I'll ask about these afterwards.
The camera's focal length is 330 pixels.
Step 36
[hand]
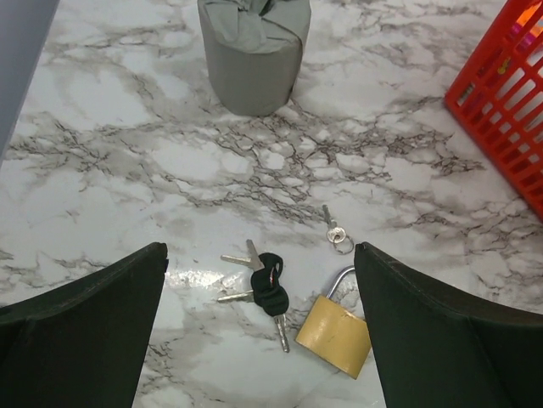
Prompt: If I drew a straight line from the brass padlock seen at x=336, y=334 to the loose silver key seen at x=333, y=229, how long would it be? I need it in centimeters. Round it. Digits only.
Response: 11

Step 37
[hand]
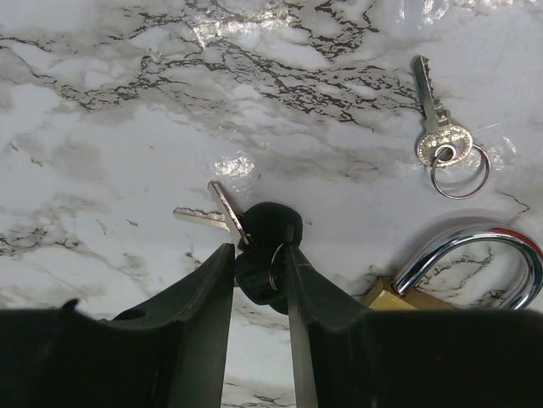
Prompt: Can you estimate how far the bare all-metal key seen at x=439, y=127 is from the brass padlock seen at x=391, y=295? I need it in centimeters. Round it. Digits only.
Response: 8

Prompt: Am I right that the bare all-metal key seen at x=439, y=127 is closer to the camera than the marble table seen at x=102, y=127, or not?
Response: yes

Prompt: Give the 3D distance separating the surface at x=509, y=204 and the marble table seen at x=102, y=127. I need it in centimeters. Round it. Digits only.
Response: 18

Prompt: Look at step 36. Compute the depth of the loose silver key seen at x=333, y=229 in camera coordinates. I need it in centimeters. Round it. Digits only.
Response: 36

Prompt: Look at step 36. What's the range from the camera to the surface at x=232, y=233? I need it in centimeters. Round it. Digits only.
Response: 35

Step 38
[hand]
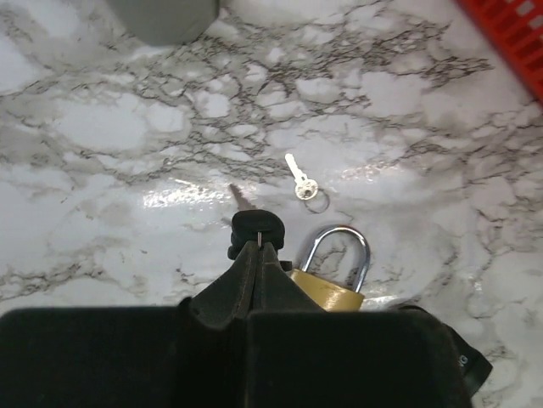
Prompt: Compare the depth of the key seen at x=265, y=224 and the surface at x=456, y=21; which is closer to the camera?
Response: key seen at x=265, y=224

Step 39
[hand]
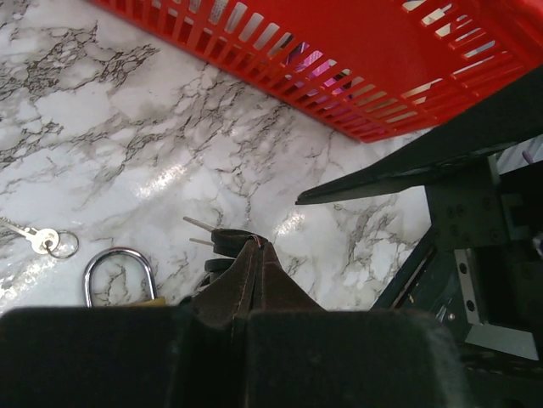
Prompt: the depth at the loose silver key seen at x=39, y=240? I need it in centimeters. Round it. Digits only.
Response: 26

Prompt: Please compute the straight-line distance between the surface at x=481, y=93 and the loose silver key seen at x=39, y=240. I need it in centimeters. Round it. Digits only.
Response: 38

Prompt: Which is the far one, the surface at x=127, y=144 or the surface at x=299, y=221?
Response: surface at x=299, y=221

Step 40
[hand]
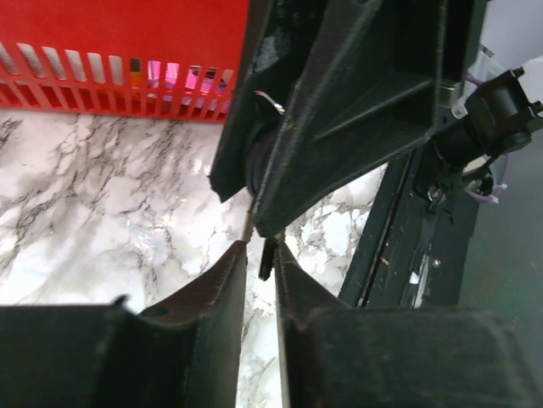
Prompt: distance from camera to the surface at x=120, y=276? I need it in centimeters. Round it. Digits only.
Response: 31

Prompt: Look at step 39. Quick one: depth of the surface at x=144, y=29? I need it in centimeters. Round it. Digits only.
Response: 33

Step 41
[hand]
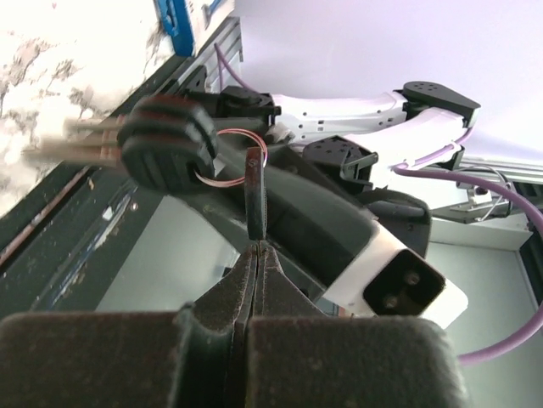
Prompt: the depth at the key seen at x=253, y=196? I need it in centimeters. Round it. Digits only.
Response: 12

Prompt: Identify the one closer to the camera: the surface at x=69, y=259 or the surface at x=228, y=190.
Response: surface at x=228, y=190

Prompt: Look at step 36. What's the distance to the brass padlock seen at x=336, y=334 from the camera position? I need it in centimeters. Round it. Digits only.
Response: 31

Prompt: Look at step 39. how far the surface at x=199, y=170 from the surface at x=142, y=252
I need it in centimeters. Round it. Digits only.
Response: 10

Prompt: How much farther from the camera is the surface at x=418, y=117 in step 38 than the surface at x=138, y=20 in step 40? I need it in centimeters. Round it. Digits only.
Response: 7

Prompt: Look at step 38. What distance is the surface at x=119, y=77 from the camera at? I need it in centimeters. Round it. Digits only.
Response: 28

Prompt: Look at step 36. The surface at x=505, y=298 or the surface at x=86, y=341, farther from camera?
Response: surface at x=505, y=298

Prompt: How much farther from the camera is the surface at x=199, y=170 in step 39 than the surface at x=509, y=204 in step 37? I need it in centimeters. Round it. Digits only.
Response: 19

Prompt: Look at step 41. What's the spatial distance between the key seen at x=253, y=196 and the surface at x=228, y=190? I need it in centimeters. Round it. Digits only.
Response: 9

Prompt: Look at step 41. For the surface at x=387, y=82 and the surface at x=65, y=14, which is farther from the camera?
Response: surface at x=387, y=82

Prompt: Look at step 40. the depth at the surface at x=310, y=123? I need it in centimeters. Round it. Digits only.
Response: 10

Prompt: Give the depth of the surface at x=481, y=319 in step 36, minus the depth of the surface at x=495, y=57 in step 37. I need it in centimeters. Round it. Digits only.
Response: -5

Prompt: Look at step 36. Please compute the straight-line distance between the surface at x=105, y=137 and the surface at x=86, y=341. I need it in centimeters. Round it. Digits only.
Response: 34

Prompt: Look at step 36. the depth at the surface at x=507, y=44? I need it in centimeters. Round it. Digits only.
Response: 31

